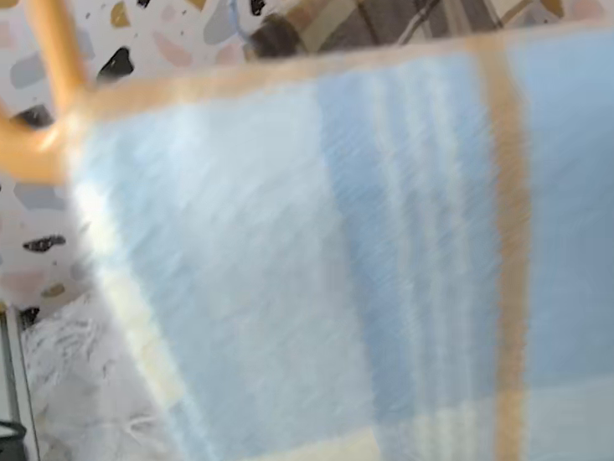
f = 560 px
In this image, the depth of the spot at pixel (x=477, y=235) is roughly 10.8 cm.
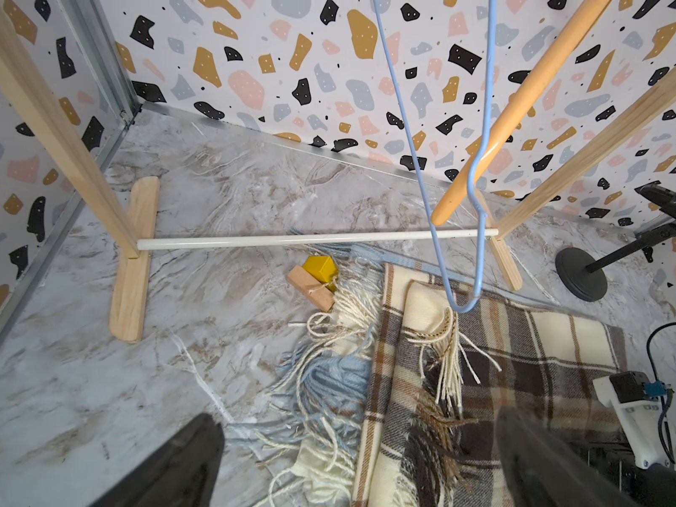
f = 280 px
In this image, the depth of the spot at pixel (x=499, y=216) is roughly 56.8 cm.
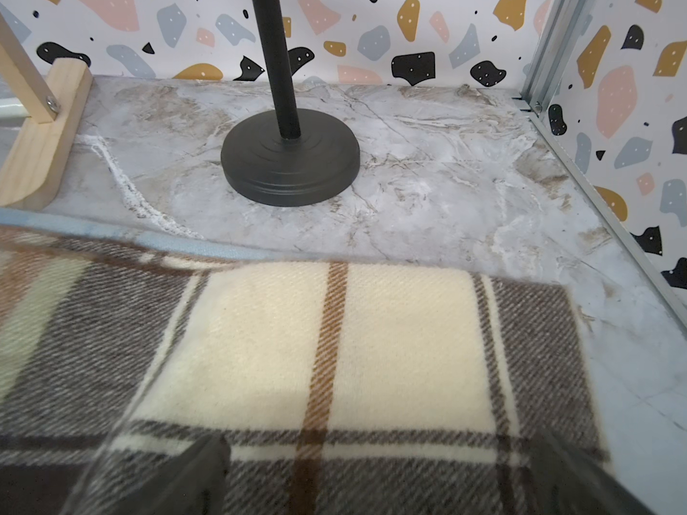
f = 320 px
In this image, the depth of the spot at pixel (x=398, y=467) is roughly 10.4 cm.
